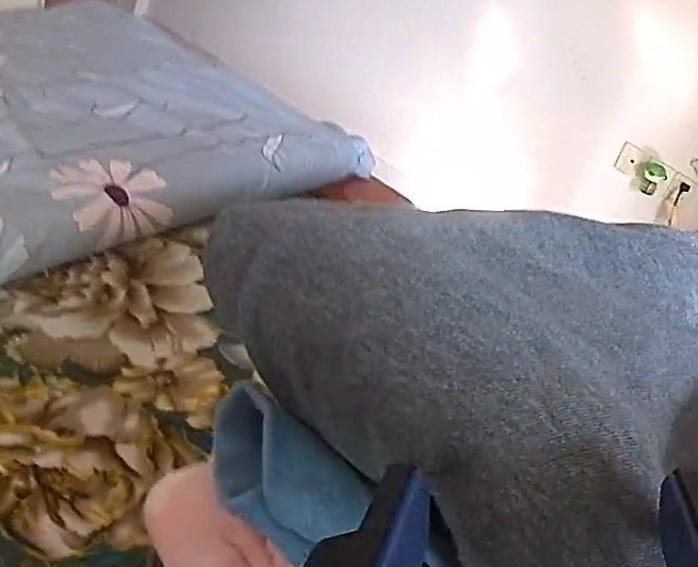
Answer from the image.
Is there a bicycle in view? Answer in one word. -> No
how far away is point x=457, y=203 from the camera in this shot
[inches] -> I'd estimate 86.7 inches.
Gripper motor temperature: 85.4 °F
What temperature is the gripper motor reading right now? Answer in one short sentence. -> The gripper motor is reading 85.4 °F.
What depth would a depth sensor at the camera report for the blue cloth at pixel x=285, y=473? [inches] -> It's 6.6 inches away.
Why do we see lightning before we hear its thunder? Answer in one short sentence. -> Light travels much faster than sound.
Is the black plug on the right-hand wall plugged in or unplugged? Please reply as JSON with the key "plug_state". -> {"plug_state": "plugged in"}
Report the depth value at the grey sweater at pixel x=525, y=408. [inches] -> Close to 5.4 inches.
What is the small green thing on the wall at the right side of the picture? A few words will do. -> A green plug-in device
